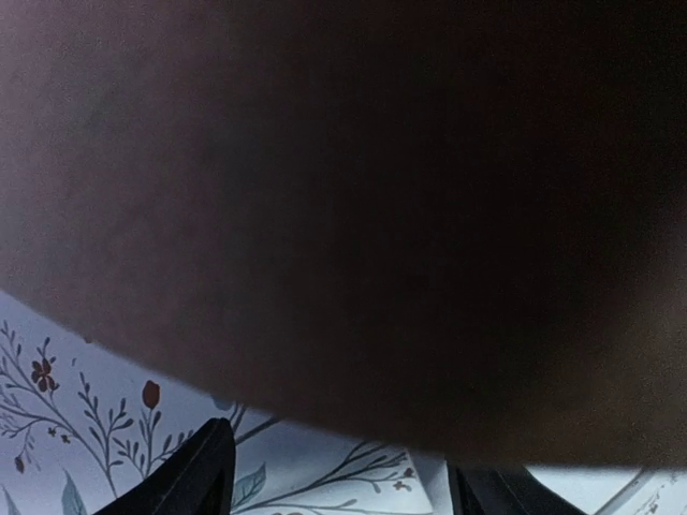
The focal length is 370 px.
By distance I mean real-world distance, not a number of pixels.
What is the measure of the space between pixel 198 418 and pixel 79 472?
0.06 metres

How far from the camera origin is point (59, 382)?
0.322 feet

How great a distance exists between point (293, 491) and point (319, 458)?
0.053 feet

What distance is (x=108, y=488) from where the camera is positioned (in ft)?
0.32

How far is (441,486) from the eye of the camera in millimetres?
110

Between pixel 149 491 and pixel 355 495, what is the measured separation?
0.08m

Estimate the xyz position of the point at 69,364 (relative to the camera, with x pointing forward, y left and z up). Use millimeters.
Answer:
(99, 94, -39)

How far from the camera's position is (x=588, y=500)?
11.5 centimetres

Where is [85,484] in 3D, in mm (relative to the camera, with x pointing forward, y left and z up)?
(96, 97, -88)

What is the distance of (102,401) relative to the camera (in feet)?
0.33

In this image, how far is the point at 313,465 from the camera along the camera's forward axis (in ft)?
0.35

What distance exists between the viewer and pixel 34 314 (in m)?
0.10

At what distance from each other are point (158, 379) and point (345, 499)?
2.94 inches

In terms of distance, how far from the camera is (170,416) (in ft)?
0.34

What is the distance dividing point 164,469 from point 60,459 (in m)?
0.08

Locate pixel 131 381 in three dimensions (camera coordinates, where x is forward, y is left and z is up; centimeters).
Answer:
(10.2, 6.8, -4.2)

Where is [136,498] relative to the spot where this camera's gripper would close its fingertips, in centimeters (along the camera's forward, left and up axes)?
(-4.1, 4.0, 0.4)

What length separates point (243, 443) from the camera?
0.10 m

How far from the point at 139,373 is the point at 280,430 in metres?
0.05
